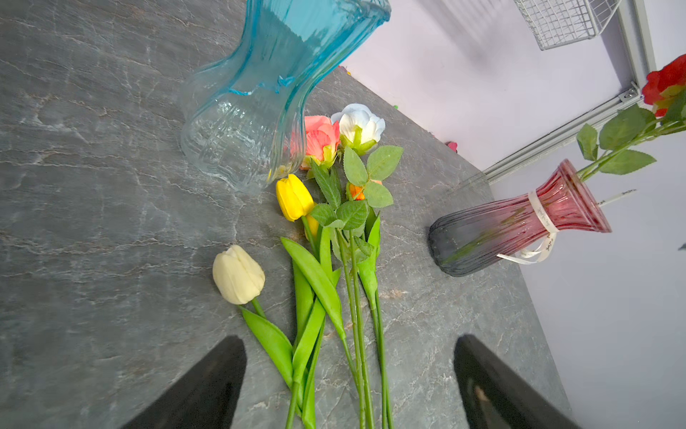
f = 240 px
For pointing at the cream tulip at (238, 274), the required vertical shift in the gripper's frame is down.
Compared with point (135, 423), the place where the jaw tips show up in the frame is higher.
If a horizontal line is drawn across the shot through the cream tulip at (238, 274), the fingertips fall below it.
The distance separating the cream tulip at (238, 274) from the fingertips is 0.129 m.
